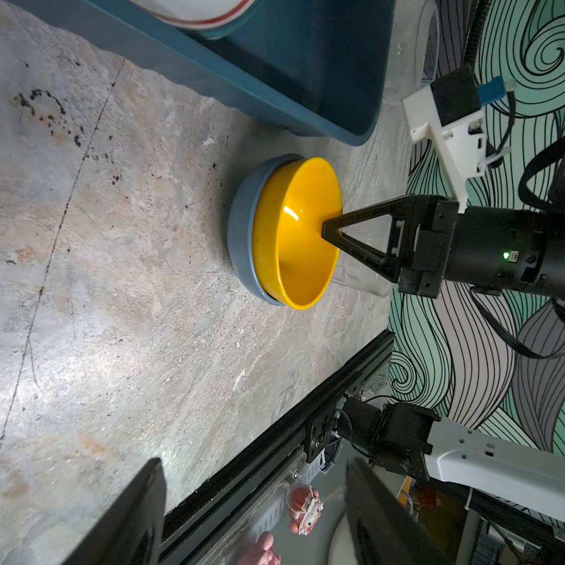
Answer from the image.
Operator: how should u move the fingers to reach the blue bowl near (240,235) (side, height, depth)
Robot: 0.8 centimetres to the left / 1.6 centimetres up / 16.7 centimetres forward.
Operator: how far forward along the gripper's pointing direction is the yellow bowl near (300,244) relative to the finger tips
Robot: 23.2 centimetres.
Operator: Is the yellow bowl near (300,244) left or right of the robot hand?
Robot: Right.
